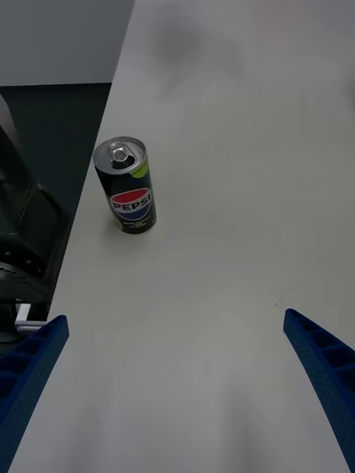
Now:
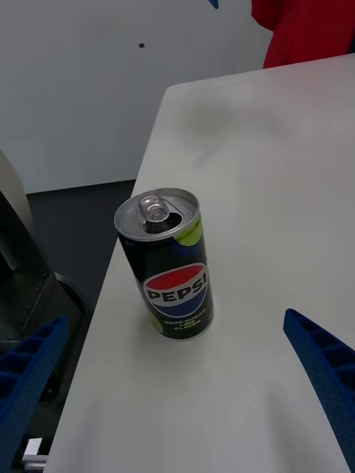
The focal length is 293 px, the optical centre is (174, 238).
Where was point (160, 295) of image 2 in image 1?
[120, 206]
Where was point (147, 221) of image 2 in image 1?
[113, 160]
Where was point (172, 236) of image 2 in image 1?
[128, 172]
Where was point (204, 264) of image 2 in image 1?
[149, 188]
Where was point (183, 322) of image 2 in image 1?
[135, 223]
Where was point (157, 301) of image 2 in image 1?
[118, 210]
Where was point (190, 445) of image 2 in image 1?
[135, 287]
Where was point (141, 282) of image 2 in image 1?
[109, 197]
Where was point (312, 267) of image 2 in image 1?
[227, 193]
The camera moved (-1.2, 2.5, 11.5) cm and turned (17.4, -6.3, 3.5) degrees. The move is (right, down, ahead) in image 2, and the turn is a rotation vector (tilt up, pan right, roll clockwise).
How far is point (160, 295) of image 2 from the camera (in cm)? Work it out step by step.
In image 1: (120, 206)
Lens distortion: small
Without the rotation = (120, 206) rotated by (-17.4, 6.3, -3.5) degrees = (153, 298)
Shift in x = 153 - 160 = -7 px, too small to triangulate
Depth: about 18.5 cm
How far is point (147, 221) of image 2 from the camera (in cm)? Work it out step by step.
In image 1: (113, 160)
Lens distortion: small
Without the rotation = (113, 160) rotated by (-17.4, 6.3, -3.5) degrees = (146, 254)
Shift in y = 254 - 221 = 33 px
Pixels from centre = 254 - 238 = 16 px
Depth = (focal length * move down - pixels from centre * move ahead) / shift = (293 * 2.5 - 16 * 11.5) / 33 = (732.5 - 184) / 33 = 548.5 / 33 = 16.6 cm
